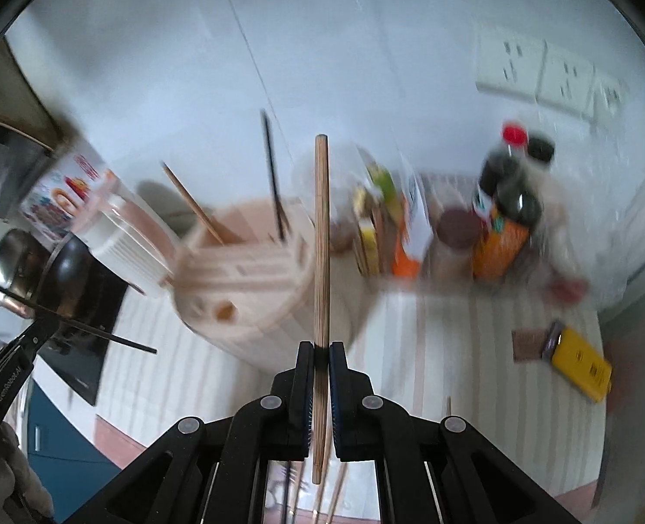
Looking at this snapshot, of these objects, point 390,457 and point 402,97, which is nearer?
point 390,457

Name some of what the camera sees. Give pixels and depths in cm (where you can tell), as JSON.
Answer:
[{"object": "beige utensil holder", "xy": [253, 268], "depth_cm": 23.7}, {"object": "wooden chopstick", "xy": [321, 264]}, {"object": "counter", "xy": [453, 347], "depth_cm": 38.1}]

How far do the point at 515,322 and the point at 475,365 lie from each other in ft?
0.363

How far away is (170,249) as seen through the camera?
0.497 m

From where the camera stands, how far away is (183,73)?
11.81 inches

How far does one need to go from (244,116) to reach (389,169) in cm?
26.4

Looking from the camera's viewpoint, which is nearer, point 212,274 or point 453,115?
point 212,274

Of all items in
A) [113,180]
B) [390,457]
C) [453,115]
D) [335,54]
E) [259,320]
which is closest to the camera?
[390,457]

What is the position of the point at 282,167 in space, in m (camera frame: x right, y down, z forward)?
(-0.073, -0.175, 0.469)

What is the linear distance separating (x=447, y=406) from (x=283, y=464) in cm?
27.4

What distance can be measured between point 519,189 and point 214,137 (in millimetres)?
484

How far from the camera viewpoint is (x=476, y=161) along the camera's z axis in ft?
1.261

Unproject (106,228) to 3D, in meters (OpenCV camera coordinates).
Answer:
(-0.398, -0.072, 0.373)

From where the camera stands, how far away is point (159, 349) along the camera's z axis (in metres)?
0.467

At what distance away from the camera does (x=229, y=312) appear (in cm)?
21.9

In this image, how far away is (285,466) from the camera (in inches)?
12.84

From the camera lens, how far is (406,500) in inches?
1.36

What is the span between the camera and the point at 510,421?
28.8 centimetres
